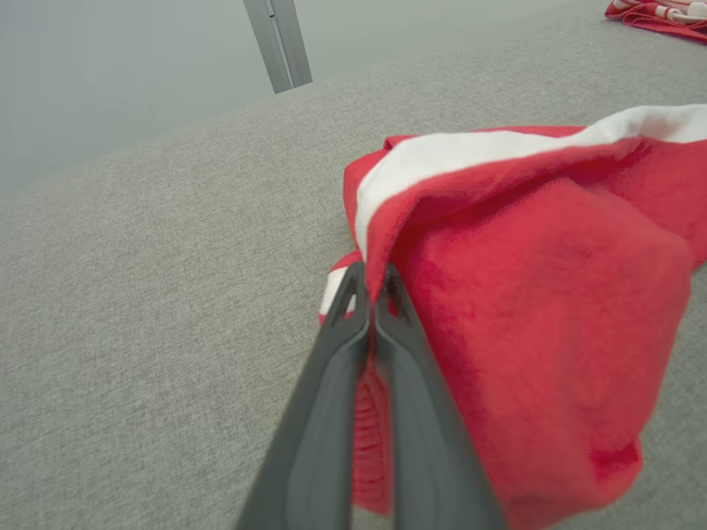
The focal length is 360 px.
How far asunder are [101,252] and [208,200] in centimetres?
7.3

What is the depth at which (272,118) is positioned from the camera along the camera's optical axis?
0.317 m

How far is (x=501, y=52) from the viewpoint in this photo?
334 mm

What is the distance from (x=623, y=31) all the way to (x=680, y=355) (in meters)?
0.350

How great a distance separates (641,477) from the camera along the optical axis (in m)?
0.122

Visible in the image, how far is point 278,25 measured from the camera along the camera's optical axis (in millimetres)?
579

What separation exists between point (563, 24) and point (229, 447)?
0.484 metres

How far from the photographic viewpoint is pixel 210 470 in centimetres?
14.0

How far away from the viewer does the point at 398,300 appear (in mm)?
92

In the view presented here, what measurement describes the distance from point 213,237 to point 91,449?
0.388 feet

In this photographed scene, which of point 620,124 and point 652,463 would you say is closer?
point 652,463

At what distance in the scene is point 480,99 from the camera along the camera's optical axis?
273 mm

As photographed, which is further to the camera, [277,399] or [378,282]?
[277,399]

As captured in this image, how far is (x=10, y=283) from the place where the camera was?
0.227m

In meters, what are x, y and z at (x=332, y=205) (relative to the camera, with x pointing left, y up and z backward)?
(0.013, 0.036, -0.217)

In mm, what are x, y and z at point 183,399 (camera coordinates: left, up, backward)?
(74, -58, -158)

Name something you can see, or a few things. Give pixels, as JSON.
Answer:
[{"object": "red garment", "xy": [538, 294]}]

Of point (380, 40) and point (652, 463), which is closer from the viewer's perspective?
point (652, 463)
